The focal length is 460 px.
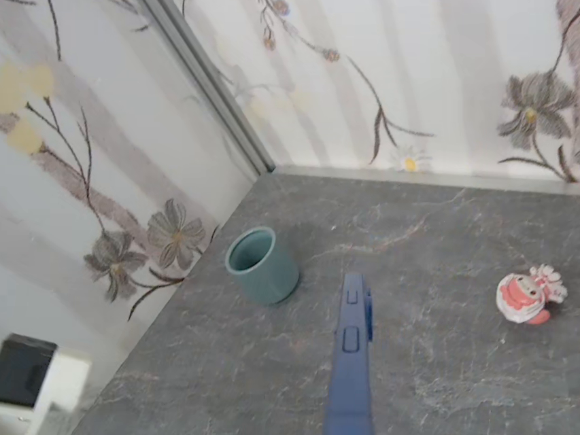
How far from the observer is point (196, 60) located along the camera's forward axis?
79.5cm

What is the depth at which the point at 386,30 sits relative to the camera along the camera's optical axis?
1.890 feet

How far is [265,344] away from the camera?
0.590m

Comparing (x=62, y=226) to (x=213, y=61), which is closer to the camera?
(x=62, y=226)

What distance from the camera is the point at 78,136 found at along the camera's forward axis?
0.702 m

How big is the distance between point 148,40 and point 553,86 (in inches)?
22.51

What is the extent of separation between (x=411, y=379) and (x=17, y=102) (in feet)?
1.900

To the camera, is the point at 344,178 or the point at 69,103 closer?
the point at 69,103

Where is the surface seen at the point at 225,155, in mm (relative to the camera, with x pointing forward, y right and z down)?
(871, -108, -99)

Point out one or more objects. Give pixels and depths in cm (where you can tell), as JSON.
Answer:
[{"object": "small toy", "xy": [527, 296], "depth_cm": 41.2}, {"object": "blue-edged phone", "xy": [352, 391]}, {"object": "teal cup", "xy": [264, 267], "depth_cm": 59.0}]

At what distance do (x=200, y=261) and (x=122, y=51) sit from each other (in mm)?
308

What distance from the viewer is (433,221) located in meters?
0.587

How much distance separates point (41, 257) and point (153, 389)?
0.750 ft

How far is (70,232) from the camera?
704 mm

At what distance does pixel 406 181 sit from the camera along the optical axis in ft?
2.189

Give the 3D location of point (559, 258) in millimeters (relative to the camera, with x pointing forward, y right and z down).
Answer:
(462, 291, 41)

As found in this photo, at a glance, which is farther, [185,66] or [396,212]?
[185,66]

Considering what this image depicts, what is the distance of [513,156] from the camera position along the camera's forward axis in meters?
0.580
